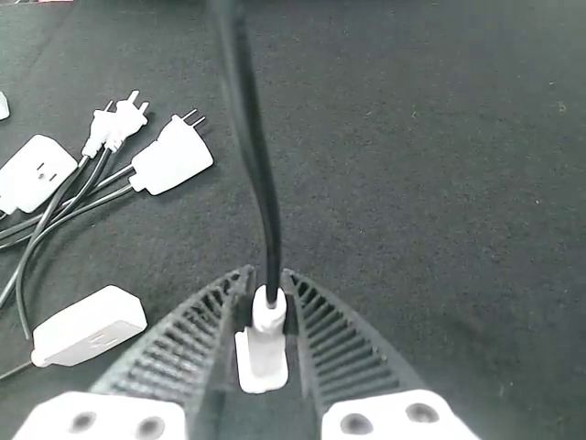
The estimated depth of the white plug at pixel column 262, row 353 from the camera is 134 mm.
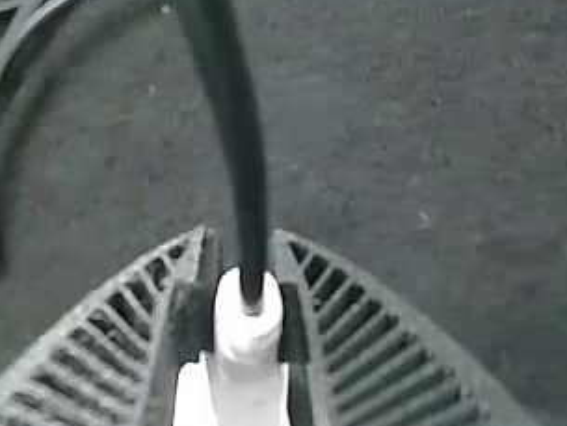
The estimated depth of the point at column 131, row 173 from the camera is 197 mm.
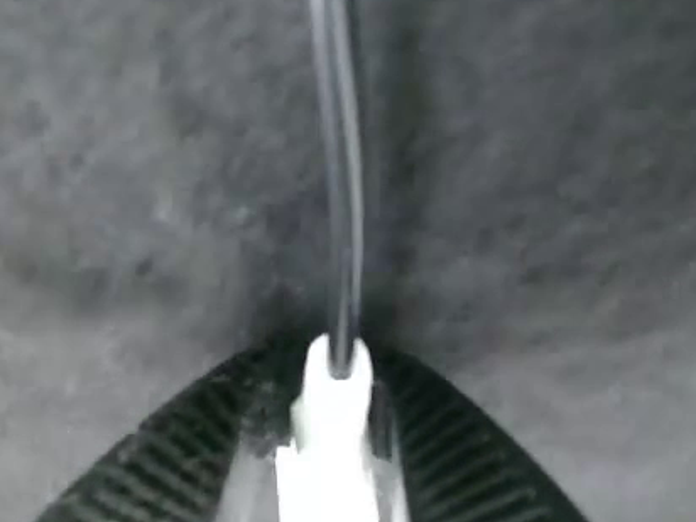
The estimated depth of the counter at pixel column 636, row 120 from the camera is 76 mm.
